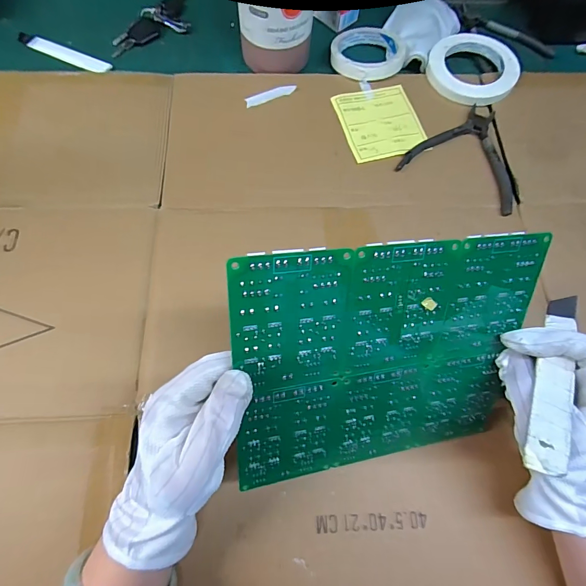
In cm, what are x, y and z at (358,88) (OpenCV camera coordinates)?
(8.3, -25.8, 46.4)

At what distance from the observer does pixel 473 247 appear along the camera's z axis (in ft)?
0.737

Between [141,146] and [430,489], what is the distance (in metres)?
0.453

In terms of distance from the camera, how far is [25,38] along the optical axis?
483 mm

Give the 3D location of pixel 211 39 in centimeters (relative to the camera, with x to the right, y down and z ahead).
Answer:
(-11.0, -34.3, 49.8)

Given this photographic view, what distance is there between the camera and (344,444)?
0.890 feet

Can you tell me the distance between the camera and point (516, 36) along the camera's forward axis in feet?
1.693

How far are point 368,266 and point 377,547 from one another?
0.232m

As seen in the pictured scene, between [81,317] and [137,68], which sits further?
[137,68]

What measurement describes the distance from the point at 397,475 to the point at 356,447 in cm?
6.4

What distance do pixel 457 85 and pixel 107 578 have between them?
22.95 inches

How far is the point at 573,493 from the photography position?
9.42 inches

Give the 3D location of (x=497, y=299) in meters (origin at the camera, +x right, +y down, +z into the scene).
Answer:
(0.138, 0.004, 0.249)

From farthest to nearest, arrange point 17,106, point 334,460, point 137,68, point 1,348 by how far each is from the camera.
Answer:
point 137,68 > point 17,106 > point 1,348 > point 334,460

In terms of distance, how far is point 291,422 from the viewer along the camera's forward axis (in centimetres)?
24.5

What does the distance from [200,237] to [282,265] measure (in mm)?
217

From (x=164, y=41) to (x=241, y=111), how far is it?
0.557 ft

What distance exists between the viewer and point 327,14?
1.654ft

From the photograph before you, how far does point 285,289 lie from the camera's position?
0.200 m

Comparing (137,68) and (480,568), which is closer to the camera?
(480,568)

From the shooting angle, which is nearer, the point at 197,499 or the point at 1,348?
the point at 197,499

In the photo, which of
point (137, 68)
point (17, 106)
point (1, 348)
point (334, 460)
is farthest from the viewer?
point (137, 68)

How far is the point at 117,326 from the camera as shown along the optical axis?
1.119ft
